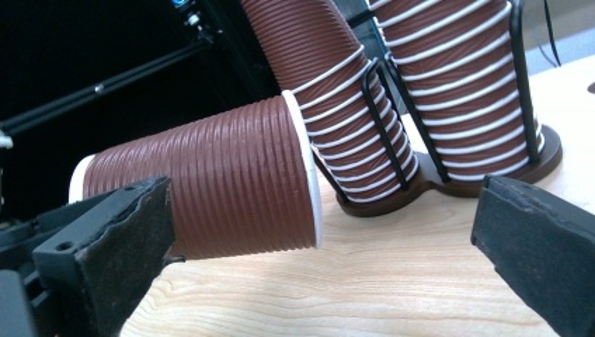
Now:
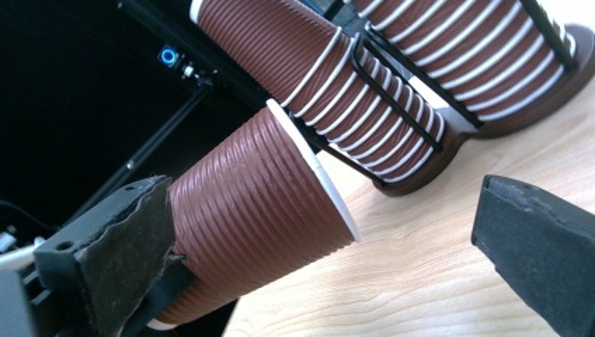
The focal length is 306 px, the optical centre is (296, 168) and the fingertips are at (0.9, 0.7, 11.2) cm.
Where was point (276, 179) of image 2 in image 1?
[269, 166]
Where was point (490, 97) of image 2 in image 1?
[464, 160]
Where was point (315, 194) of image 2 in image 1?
[299, 192]
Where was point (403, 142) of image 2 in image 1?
[378, 170]
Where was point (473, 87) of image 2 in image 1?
[454, 147]
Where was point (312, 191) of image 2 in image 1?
[298, 189]
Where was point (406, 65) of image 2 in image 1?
[407, 103]
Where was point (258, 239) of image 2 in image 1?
[232, 214]
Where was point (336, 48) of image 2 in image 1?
[353, 63]
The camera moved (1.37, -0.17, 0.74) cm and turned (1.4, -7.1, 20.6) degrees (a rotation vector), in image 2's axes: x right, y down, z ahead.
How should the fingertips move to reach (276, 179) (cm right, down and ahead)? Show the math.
Same point in image 1: (269, 166)
Lens distortion: small
Corrected for the turn = (269, 166) rotated by (-1.4, 7.1, -20.6) degrees = (309, 176)
Shift in x = 309 − 276 = 33 px
Pixels from centre = 309 − 296 = 13 px
Depth = (focal length × move right − pixels from centre × move ahead) ÷ shift = (306 × 1.37 − 13 × 0.74) ÷ 33 = (419.22 − 9.62) ÷ 33 = 409.6 ÷ 33 = 12.4 cm
Right of the camera = (x − centre x) × depth ÷ focal length = (276 − 296) × 12.4 ÷ 306 = -0.8 cm
Down from the camera = (y − centre y) × depth ÷ focal length = (179 − 168) × 12.4 ÷ 306 = 0.4 cm
Offset = (right, down, depth) − fingertips = (-0.8, 0.4, 12.4) − (0.9, 0.7, 11.2) = (-1.7, -0.3, 1.2) cm
Would closing now pinch that exact spot? maybe
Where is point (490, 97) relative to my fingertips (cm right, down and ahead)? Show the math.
Same point in image 1: (464, 160)
Lens distortion: small
Corrected for the turn = (464, 160) rotated by (-1.4, 7.1, -20.6) degrees = (502, 97)
Shift in x = 502 − 490 = 12 px
Pixels from centre = 502 − 296 = 206 px
Depth = (focal length × move right − pixels from centre × move ahead) ÷ shift = (306 × 1.37 − 206 × 0.74) ÷ 12 = (419.22 − 152.44) ÷ 12 = 266.78 ÷ 12 = 22.2 cm
Right of the camera = (x − centre x) × depth ÷ focal length = (490 − 296) × 22.2 ÷ 306 = 14.1 cm
Down from the camera = (y − centre y) × depth ÷ focal length = (97 − 168) × 22.2 ÷ 306 = -5.2 cm
Offset = (right, down, depth) − fingertips = (14.1, -5.2, 22.2) − (0.9, 0.7, 11.2) = (13.2, -5.9, 11.0) cm
Would closing now pinch that exact spot? no
